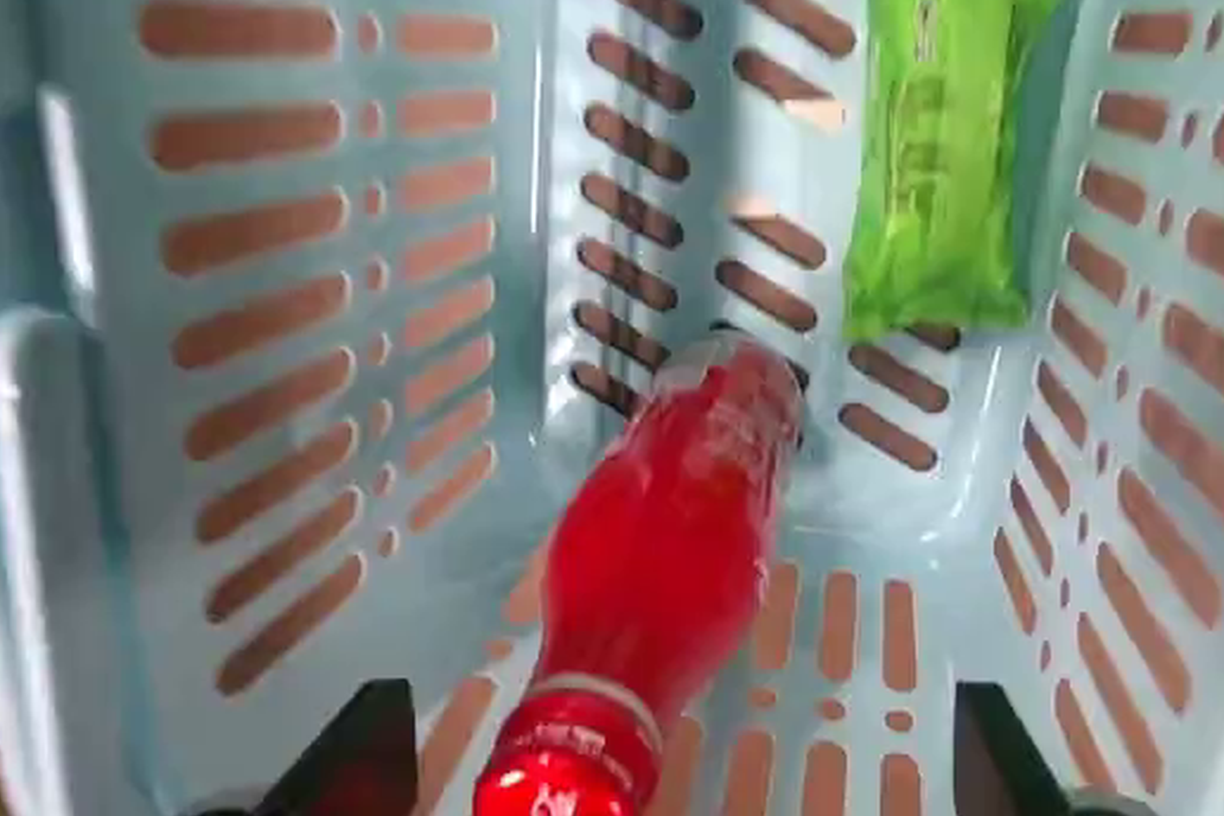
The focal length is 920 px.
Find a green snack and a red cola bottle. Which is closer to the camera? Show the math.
Green snack: at (950, 103), depth ≈ 24.3 cm
Red cola bottle: at (660, 577), depth ≈ 17.4 cm
Comparison: 17.4 < 24.3
Closer: red cola bottle
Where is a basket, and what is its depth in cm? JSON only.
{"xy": [264, 153], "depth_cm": 18.4}
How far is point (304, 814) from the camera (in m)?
0.106
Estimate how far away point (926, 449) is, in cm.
31.4
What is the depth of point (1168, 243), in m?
0.199
